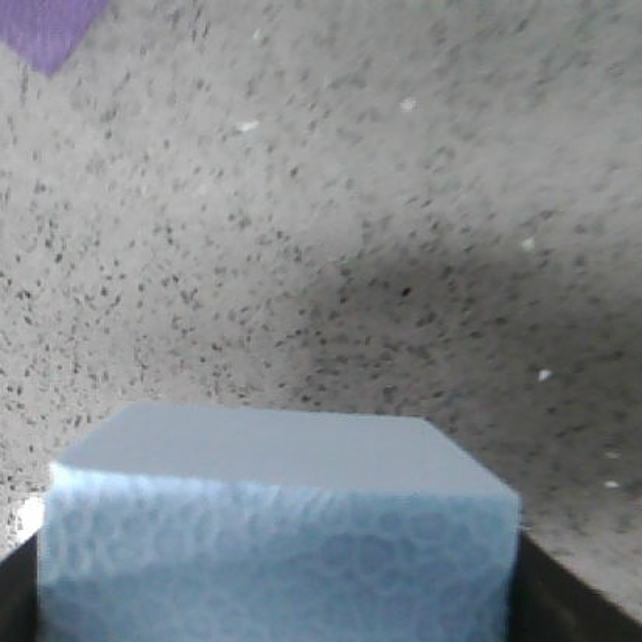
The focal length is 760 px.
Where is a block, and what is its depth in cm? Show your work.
Position in the image: (285, 579)
Edge pixels: (40, 573), (507, 585)
Span in pixels = √((507 − 40)² + (585 − 573)²) = 467 px
True span ≈ 5.7 cm
Distance from the camera = focal length × true span / span in pixels = 760 × 5.7 / 467 = 9.3 cm
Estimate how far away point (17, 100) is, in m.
0.23
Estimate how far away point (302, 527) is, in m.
0.09
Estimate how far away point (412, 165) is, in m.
0.21
